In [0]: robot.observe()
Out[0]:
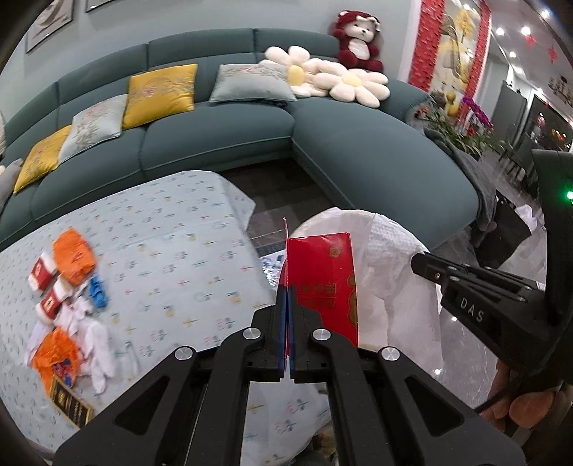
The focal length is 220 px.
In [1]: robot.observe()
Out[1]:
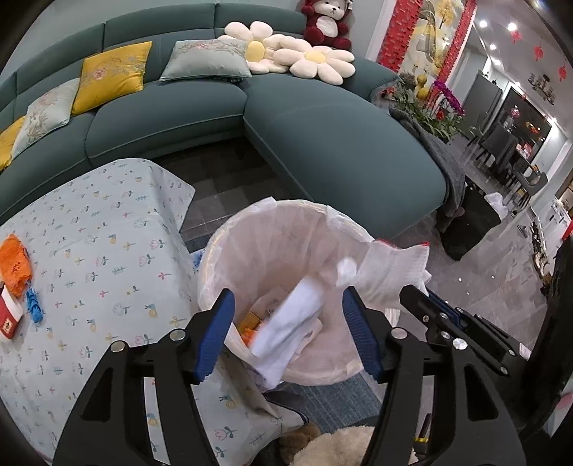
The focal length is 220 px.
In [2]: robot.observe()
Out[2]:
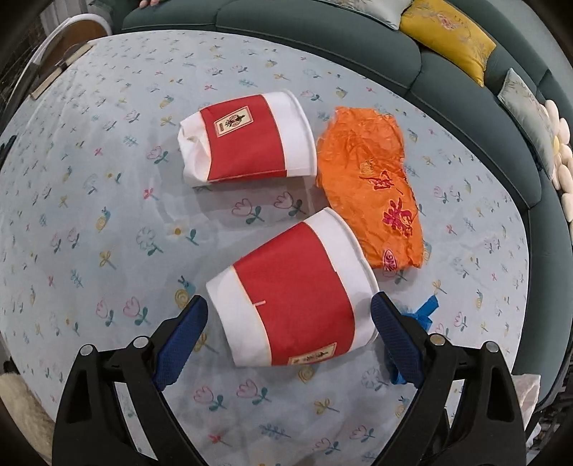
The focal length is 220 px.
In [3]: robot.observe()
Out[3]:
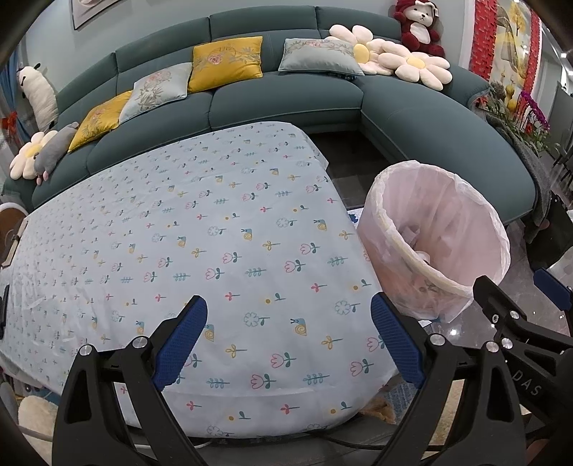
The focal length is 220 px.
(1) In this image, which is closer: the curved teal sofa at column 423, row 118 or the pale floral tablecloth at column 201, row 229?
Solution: the pale floral tablecloth
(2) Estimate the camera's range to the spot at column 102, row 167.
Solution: around 30 in
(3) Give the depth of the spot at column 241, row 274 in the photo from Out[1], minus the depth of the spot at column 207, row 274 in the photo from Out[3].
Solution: 5 in
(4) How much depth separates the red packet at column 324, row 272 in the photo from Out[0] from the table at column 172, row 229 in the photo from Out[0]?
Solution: around 8 in
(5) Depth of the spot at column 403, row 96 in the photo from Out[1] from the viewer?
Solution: around 51 in
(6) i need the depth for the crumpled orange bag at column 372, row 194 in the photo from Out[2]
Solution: around 6 in
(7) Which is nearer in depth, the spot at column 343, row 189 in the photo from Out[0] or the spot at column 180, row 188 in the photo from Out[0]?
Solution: the spot at column 180, row 188 in the photo from Out[0]
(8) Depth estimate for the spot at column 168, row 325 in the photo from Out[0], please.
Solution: around 10 in
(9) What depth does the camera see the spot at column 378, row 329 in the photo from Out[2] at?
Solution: around 4 in
